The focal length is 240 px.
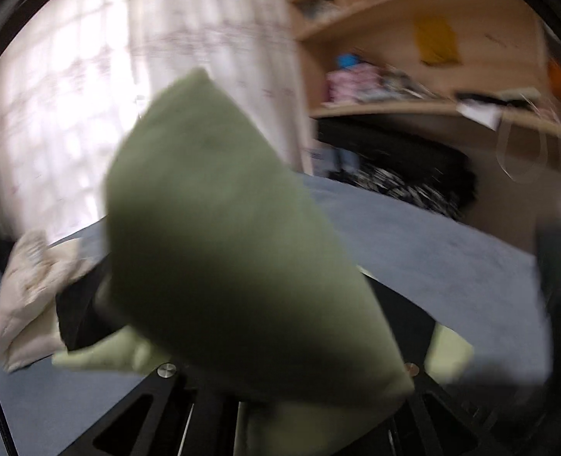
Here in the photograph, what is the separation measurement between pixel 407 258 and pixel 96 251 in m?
0.77

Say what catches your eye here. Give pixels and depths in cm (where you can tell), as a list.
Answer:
- large green-and-black garment (227, 233)
- blue bed (420, 253): 33.4 cm
- bright curtained window (73, 118)

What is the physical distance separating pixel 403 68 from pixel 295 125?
65.6cm

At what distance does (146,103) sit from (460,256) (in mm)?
1288

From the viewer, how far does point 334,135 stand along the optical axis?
984mm

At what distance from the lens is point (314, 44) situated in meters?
1.01

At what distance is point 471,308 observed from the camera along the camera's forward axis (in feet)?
0.67

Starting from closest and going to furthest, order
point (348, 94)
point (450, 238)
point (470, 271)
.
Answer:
1. point (470, 271)
2. point (450, 238)
3. point (348, 94)

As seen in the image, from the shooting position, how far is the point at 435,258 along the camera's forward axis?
1.023 feet

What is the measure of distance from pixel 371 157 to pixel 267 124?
0.56 metres

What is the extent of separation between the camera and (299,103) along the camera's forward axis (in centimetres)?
118.2

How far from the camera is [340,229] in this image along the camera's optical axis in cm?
45.1

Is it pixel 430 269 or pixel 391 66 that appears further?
pixel 391 66

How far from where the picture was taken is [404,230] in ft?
1.32

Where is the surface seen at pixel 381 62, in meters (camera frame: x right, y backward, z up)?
(0.458, -0.828, 0.781)

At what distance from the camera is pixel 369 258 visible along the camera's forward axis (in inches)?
13.82

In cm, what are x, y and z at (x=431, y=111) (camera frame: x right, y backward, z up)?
(47.4, -57.6, 38.0)

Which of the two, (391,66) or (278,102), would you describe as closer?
(391,66)
